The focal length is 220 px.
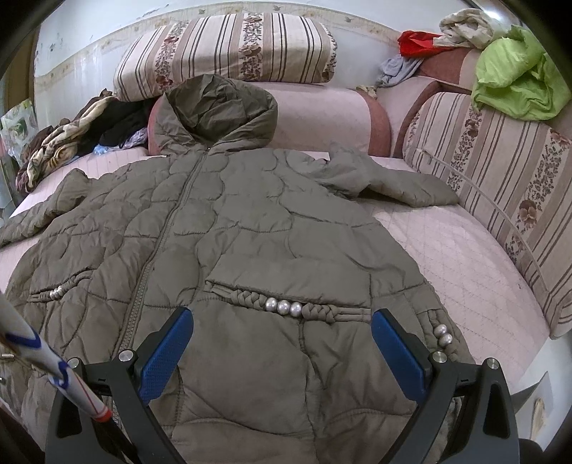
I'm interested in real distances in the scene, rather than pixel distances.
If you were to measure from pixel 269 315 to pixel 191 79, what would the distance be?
56.7 cm

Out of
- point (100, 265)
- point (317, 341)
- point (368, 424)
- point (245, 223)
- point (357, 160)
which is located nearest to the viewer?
point (368, 424)

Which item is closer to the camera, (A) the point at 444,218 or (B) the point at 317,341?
(B) the point at 317,341

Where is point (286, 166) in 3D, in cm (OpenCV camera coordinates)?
(0.8, -15.5, 41.4)

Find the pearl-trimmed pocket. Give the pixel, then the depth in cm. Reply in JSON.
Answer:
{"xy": [286, 306], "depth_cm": 16.5}

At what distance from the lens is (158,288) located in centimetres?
17.2

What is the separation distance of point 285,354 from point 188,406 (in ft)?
0.244

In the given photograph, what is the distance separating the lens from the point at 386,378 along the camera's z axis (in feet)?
0.381

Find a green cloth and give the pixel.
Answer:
(518,74)

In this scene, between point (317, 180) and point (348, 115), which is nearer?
point (317, 180)

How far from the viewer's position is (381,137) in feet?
2.081

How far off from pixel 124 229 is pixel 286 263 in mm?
213

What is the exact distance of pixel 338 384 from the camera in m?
0.123

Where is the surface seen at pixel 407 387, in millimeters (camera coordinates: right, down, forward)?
(49, 55, 63)

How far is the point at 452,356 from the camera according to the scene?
0.356 feet

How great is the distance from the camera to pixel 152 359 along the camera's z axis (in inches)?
2.46

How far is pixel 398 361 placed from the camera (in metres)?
0.075

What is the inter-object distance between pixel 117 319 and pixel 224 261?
0.114 m

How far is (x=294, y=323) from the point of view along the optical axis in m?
0.159
